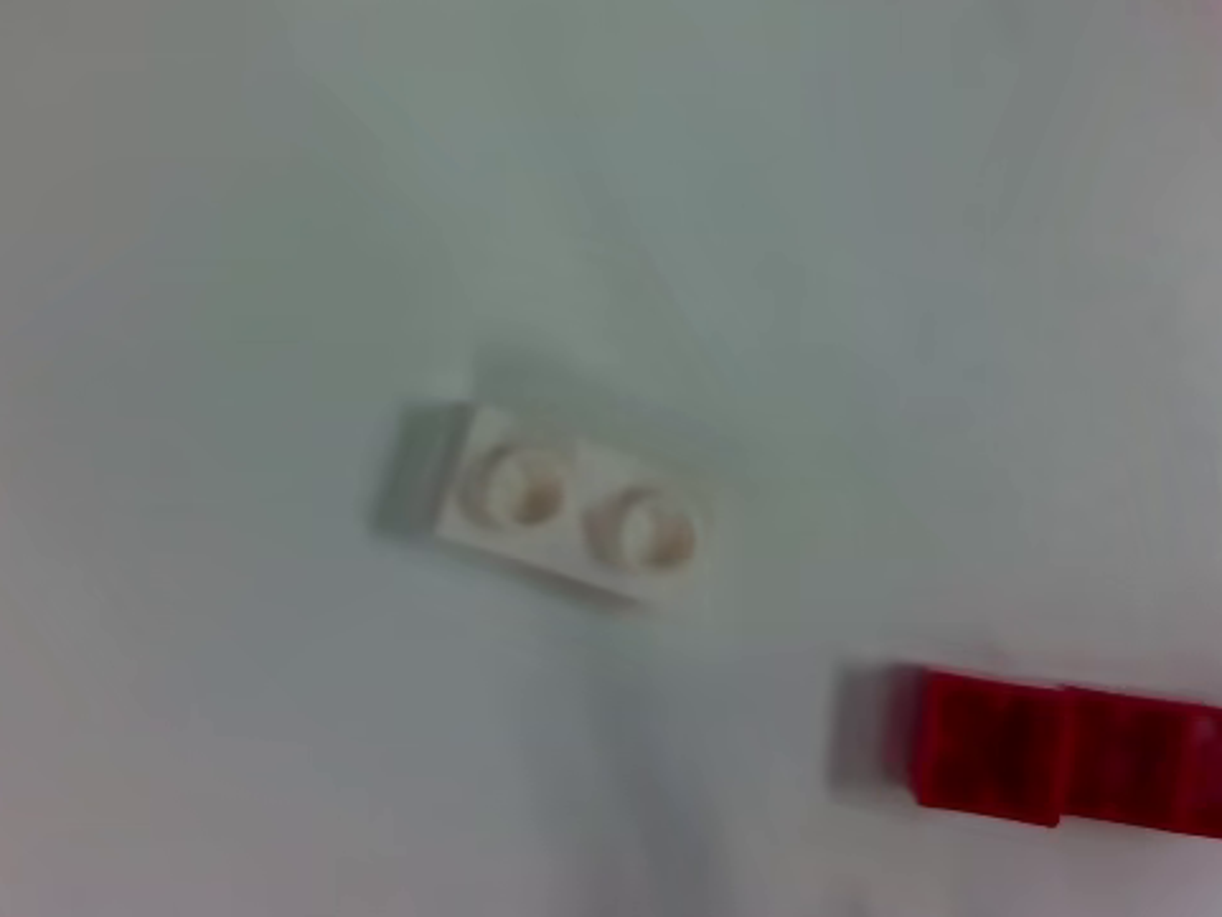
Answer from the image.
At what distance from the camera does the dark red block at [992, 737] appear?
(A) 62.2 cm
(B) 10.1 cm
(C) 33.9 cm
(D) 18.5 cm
D
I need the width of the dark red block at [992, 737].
1.8 cm
